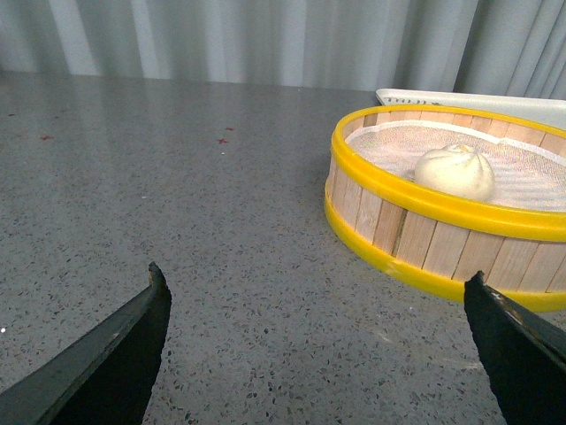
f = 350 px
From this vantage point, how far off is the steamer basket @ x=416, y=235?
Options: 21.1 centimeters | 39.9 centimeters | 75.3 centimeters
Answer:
21.1 centimeters
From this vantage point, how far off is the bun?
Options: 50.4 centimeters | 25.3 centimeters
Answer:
25.3 centimeters
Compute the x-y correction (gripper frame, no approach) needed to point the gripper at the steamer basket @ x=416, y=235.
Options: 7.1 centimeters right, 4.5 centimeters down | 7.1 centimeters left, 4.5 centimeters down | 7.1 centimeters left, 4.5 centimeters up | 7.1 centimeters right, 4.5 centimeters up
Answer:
7.1 centimeters right, 4.5 centimeters down
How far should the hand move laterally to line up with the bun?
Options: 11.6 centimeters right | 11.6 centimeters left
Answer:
11.6 centimeters right
